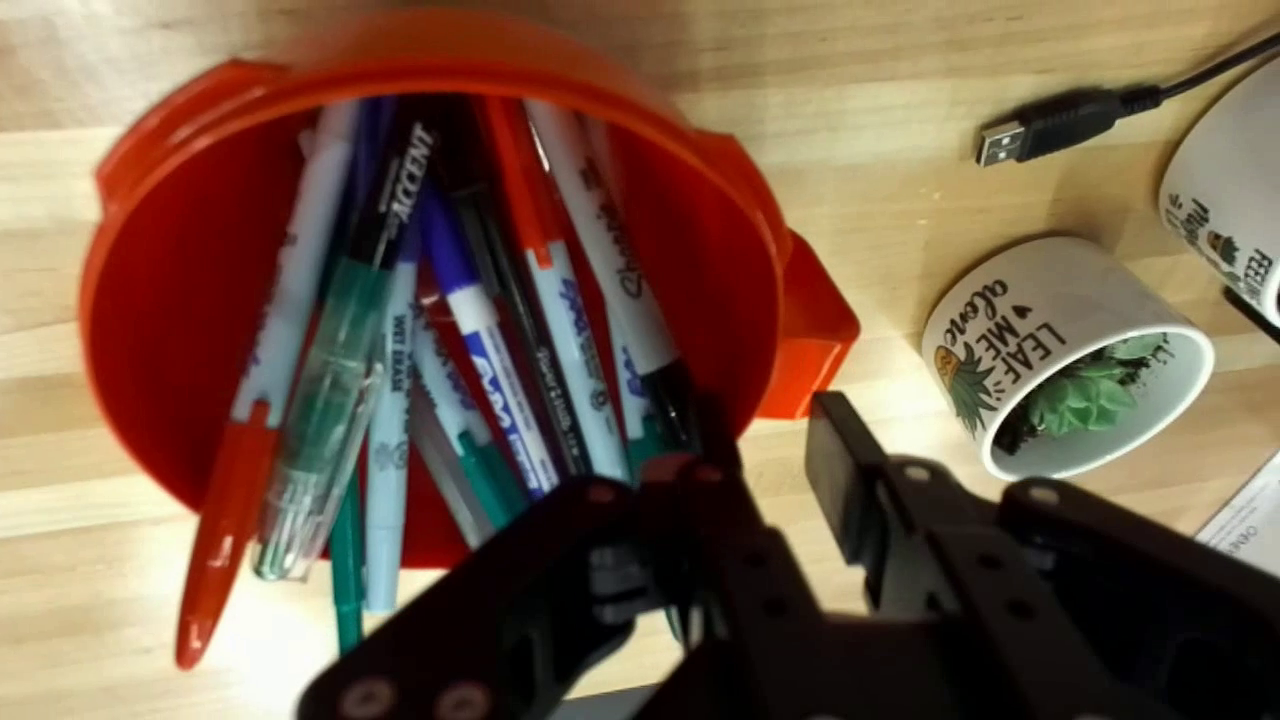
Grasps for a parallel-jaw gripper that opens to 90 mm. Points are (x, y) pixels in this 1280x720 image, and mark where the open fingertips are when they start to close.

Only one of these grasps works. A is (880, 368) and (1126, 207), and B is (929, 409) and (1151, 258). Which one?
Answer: B

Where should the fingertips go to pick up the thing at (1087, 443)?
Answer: [[939, 417], [1161, 274]]

